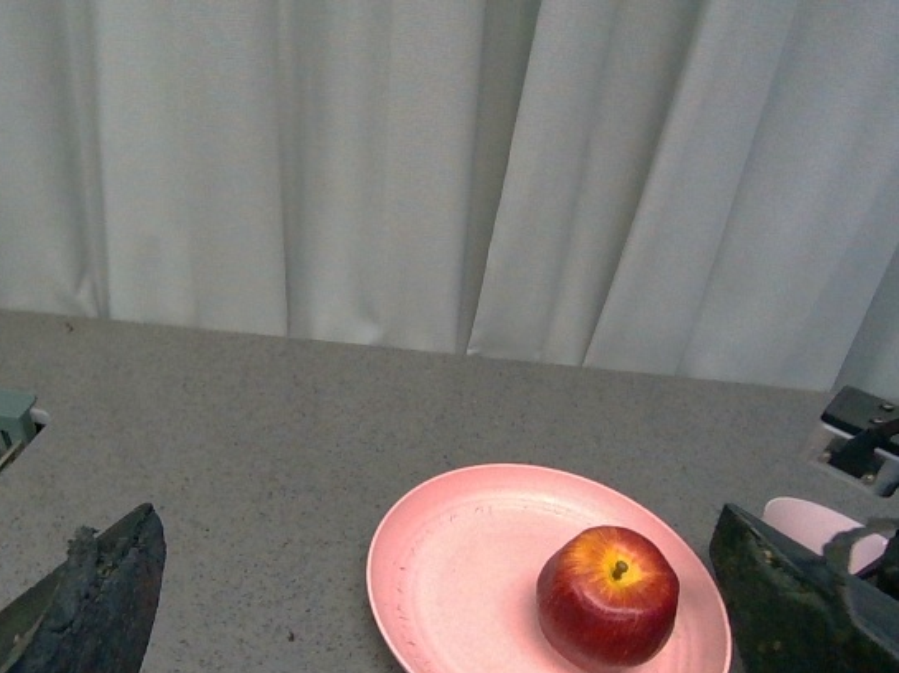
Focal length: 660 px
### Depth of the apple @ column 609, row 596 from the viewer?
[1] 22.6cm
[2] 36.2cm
[2] 36.2cm

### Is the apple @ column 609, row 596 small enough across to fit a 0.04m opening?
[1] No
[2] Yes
[1] No

